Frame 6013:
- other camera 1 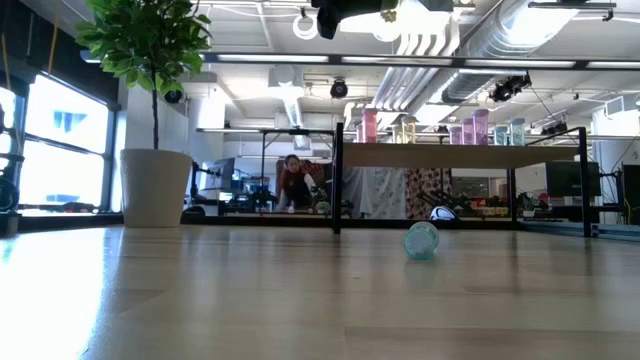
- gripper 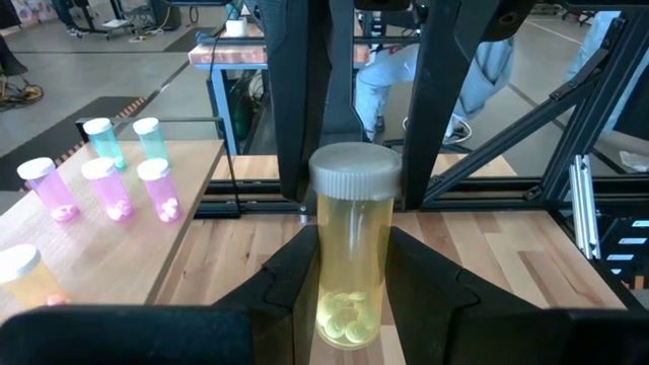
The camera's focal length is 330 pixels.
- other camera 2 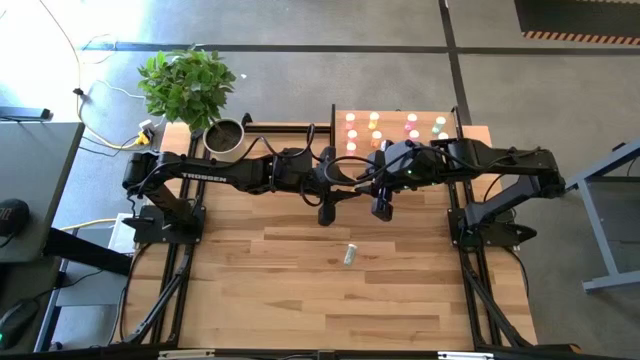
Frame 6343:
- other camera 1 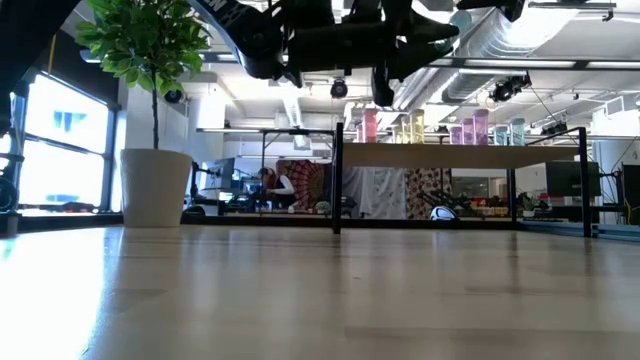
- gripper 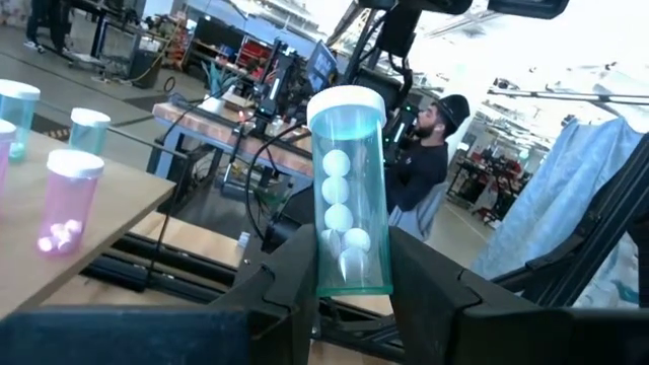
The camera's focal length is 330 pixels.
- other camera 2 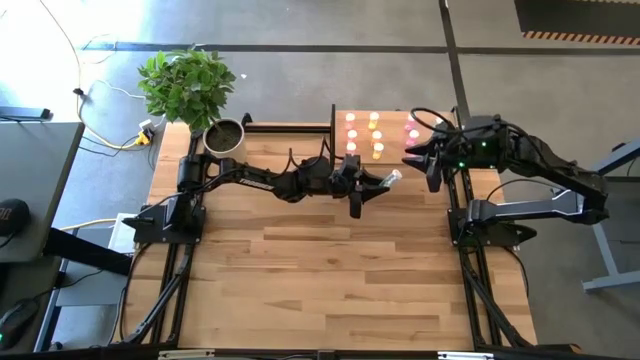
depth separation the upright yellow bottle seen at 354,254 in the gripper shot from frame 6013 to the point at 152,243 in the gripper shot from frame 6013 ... 21 cm.
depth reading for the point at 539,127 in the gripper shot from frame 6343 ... 422 cm.
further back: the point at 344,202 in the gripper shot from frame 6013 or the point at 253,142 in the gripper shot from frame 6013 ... The point at 253,142 in the gripper shot from frame 6013.
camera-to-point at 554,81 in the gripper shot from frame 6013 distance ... 317 cm.
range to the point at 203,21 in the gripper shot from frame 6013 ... 490 cm.
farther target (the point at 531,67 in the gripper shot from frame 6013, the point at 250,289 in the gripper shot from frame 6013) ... The point at 531,67 in the gripper shot from frame 6013.
